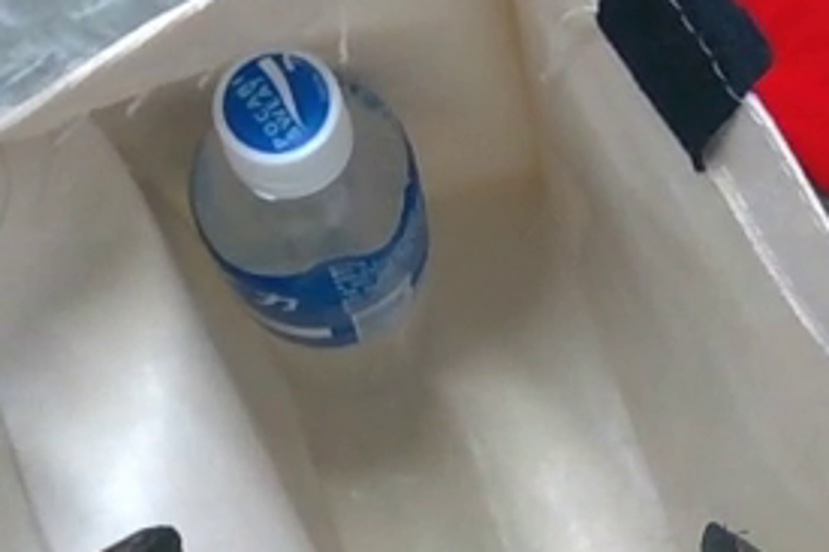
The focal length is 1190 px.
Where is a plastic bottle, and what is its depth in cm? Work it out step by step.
Position in the image: (308, 206)
Endpoints: (191, 199), (420, 199)
Apparent span = 420 − 191 = 229 px
True span ≈ 6.0 cm
Depth = focal length × true span / apparent span = 1190 × 6.0 / 229 = 31.2 cm
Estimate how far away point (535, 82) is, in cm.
33.4
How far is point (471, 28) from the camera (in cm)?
30.5
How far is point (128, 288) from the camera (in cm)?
29.3
